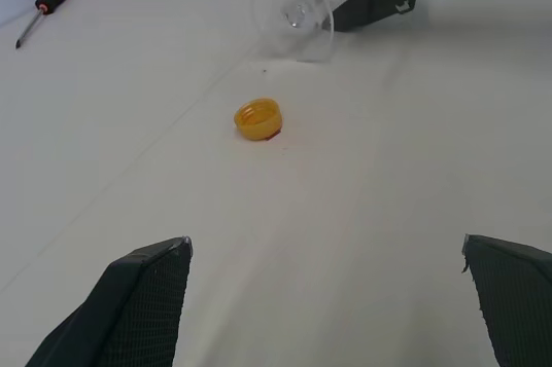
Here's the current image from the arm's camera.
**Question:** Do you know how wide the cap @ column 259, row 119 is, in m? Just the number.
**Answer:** 0.03

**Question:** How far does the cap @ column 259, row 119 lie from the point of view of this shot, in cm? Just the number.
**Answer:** 28

